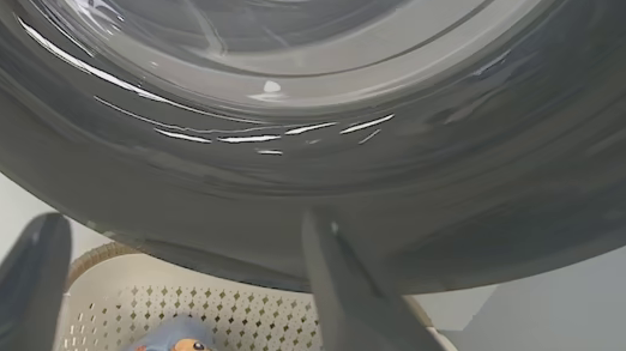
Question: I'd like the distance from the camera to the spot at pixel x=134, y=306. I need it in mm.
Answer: Roughly 483 millimetres

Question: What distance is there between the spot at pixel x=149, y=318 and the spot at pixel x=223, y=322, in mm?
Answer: Roughly 63 millimetres

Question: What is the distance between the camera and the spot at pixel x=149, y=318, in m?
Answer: Roughly 0.496 metres

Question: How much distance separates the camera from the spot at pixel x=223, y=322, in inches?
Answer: Roughly 20.2 inches

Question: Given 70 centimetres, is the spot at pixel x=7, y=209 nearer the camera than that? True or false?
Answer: True

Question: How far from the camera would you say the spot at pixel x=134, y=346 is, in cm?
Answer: Roughly 46.7 centimetres

